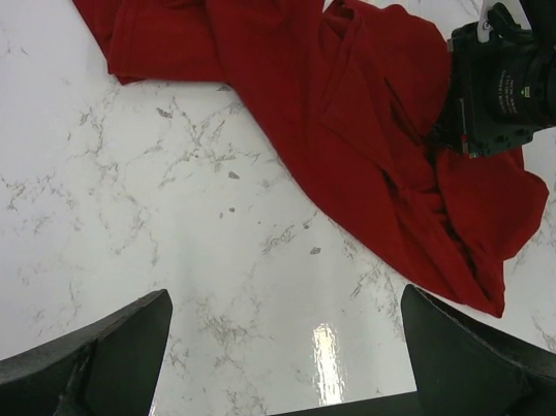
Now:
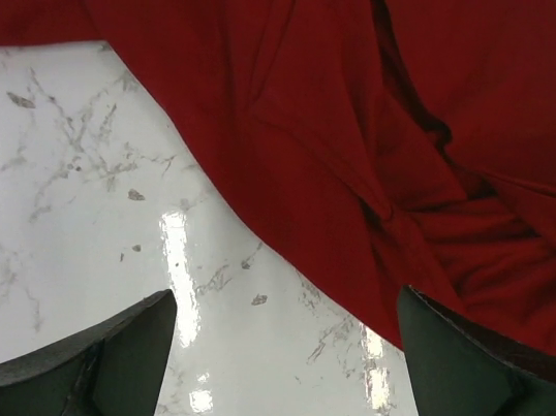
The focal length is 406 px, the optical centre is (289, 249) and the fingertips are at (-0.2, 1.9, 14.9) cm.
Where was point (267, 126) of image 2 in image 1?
[328, 131]
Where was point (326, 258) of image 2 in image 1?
[364, 217]
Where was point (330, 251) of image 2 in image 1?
[367, 212]
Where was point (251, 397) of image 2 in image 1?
[310, 325]
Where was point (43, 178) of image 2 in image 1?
[172, 160]
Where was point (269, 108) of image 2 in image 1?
[330, 118]
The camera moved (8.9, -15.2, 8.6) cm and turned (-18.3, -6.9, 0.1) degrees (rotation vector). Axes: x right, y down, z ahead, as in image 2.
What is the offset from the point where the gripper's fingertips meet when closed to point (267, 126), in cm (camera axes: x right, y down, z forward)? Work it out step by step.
In image 1: (328, 131)
Lens distortion: small
Without the rotation = (328, 131) rotated by (18.3, 6.9, -0.1) degrees = (389, -35)
Disparity in y = -35 − 126 = -161 px
Pixels from centre = -35 − 249 = -284 px
Depth = (focal length × move down − pixels from centre × move ahead) ÷ disparity = (406 × (-15.2) − (-284) × 8.6) ÷ (-161) = (-6171.2 − (-2442.4)) ÷ (-161) = -3728.8 ÷ (-161) = 23.2 cm
Right of the camera = (x − centre x) × depth ÷ focal length = (267 − 289) × 23.2 ÷ 406 = -1.3 cm
Down from the camera = (y − centre y) × depth ÷ focal length = (126 − 249) × 23.2 ÷ 406 = -7.0 cm
From the fingertips = (right, down, depth) − fingertips = (-1.3, -7.0, 23.2) − (-0.2, 1.9, 14.9) = (-1.1, -8.9, 8.3) cm
Would closing now pinch that exact spot? no
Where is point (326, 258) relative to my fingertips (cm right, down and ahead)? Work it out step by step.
In image 1: (364, 217)
Lens distortion: small
Without the rotation = (364, 217) rotated by (18.3, 6.9, -0.1) degrees = (425, 75)
Disparity in y = 75 − 258 = -183 px
Pixels from centre = 75 − 249 = -174 px
Depth = (focal length × move down − pixels from centre × move ahead) ÷ disparity = (406 × (-15.2) − (-174) × 8.6) ÷ (-183) = (-6171.2 − (-1496.4)) ÷ (-183) = -4674.8 ÷ (-183) = 25.5 cm
Right of the camera = (x − centre x) × depth ÷ focal length = (326 − 289) × 25.5 ÷ 406 = 2.3 cm
Down from the camera = (y − centre y) × depth ÷ focal length = (258 − 249) × 25.5 ÷ 406 = 0.6 cm
From the fingertips = (right, down, depth) − fingertips = (2.3, 0.6, 25.5) − (-0.2, 1.9, 14.9) = (2.5, -1.3, 10.6) cm
Would closing now pinch that exact spot? no
